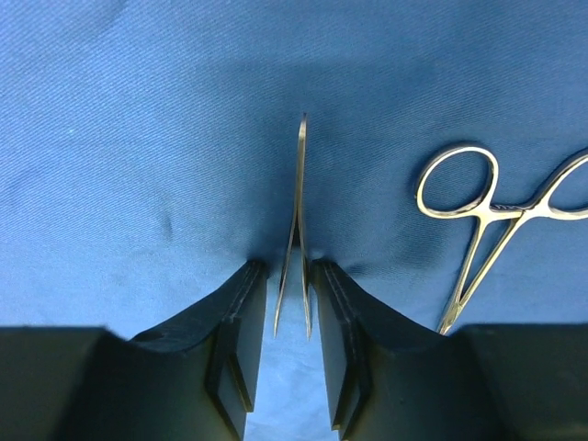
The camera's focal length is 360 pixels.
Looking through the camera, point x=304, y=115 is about 0.092 metres away.
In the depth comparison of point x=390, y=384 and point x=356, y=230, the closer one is point x=390, y=384.
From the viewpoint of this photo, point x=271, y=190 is 0.114 metres away.
